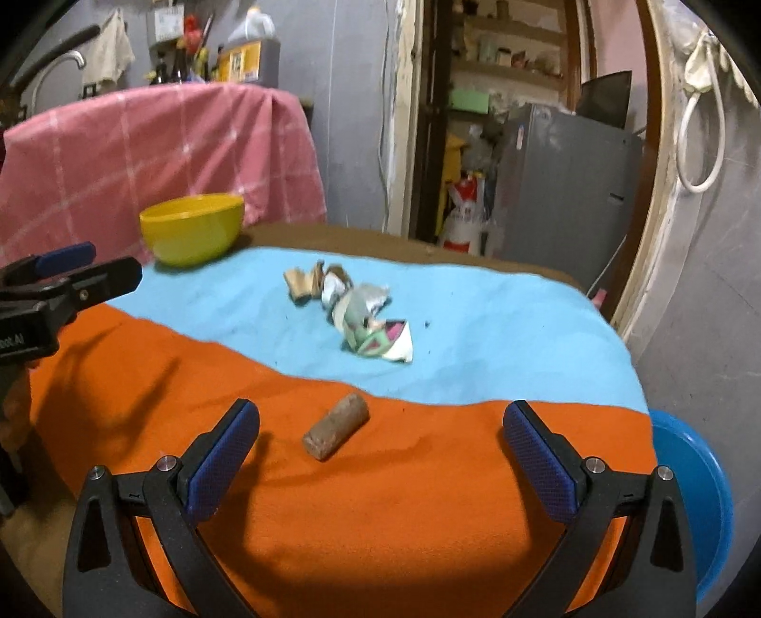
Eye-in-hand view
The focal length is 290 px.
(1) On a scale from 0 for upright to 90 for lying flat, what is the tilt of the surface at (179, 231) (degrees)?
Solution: 12°
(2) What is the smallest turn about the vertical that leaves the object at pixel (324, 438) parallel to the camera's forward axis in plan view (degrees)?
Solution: 35°
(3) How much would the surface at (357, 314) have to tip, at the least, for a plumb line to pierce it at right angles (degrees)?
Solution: 68°
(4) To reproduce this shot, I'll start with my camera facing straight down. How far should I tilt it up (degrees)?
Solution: 56°
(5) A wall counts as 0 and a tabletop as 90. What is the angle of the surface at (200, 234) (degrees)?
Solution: 16°
